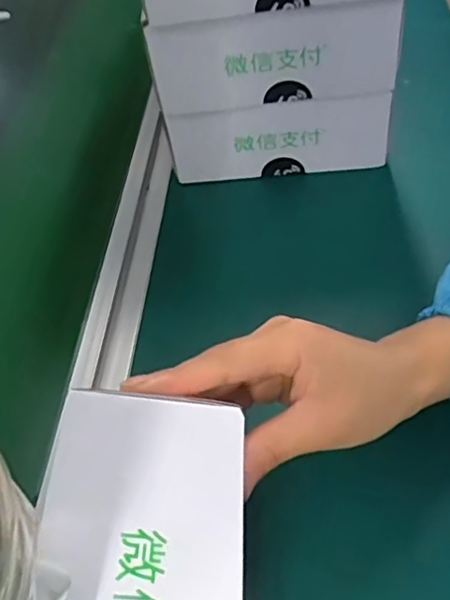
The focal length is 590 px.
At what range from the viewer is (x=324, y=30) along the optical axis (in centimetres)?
40.8

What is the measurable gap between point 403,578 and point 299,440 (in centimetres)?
10.3

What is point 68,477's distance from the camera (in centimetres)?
22.8

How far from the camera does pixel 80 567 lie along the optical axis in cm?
21.2

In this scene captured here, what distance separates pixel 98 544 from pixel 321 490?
158mm

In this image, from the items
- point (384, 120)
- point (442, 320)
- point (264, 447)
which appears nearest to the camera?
point (264, 447)

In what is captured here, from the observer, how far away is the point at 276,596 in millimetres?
310

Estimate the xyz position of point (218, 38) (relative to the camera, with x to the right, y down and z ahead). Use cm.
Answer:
(-0.5, -19.0, 41.6)

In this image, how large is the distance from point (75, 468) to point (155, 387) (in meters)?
0.047

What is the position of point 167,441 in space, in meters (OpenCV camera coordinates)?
(-0.023, 0.057, 0.243)

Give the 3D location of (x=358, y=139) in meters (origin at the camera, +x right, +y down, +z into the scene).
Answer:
(0.114, -0.137, 0.493)

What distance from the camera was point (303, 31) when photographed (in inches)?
16.21

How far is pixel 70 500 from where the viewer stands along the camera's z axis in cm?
22.4

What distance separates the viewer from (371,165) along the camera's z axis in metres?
0.514

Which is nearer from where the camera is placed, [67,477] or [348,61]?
[67,477]

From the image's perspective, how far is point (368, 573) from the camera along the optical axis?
1.038 feet

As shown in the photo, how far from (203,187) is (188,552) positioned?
0.370 meters

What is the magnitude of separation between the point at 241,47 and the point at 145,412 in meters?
0.295

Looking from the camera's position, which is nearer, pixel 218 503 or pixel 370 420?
pixel 218 503

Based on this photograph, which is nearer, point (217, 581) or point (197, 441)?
point (217, 581)

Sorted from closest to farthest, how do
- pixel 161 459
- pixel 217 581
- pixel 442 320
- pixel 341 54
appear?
pixel 217 581 → pixel 161 459 → pixel 442 320 → pixel 341 54

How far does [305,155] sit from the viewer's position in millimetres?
507

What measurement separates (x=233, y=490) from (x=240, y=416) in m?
0.031
